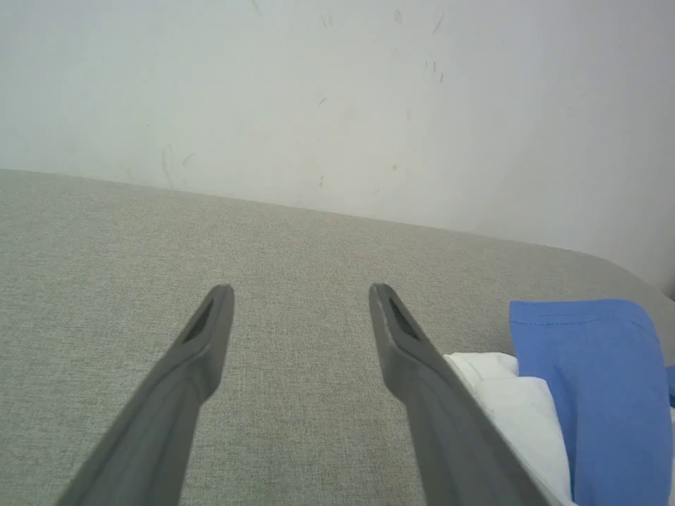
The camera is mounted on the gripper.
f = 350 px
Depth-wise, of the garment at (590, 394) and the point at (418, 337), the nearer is the point at (418, 337).
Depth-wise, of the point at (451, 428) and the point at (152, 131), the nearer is the point at (451, 428).
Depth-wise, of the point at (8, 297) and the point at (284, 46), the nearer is the point at (8, 297).
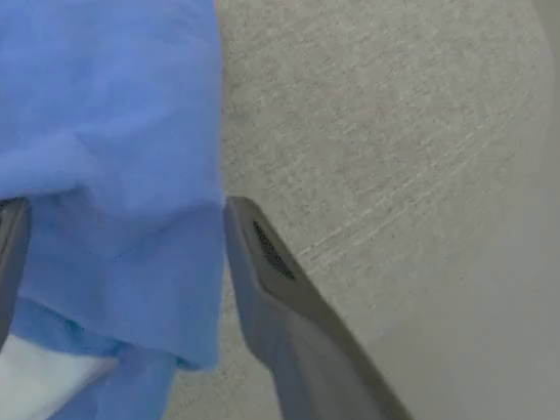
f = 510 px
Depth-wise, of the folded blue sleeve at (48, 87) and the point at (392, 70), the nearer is the folded blue sleeve at (48, 87).
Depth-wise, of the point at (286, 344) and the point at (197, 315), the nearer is the point at (286, 344).
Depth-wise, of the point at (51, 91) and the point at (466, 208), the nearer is the point at (51, 91).
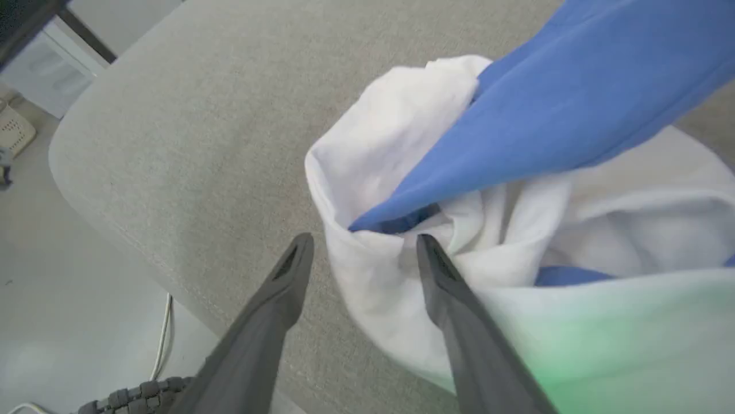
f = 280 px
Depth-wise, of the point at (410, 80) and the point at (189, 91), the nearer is the point at (410, 80).
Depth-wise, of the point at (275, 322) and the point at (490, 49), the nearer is the point at (275, 322).
